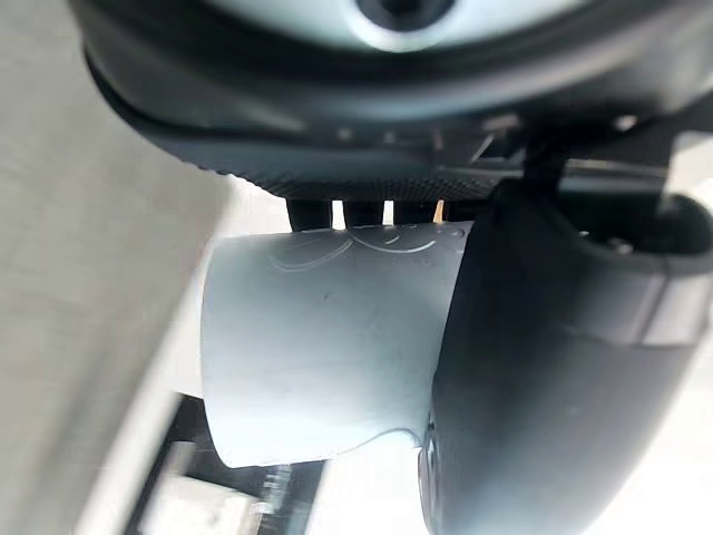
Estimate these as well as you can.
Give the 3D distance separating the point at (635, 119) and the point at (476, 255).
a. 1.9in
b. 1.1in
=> b
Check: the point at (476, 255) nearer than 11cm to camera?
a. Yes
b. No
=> a
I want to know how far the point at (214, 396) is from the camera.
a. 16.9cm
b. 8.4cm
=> b
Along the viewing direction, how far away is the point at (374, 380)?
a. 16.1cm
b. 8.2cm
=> b
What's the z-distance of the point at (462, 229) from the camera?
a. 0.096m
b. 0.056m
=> a
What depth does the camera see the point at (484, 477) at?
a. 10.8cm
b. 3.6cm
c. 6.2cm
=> c
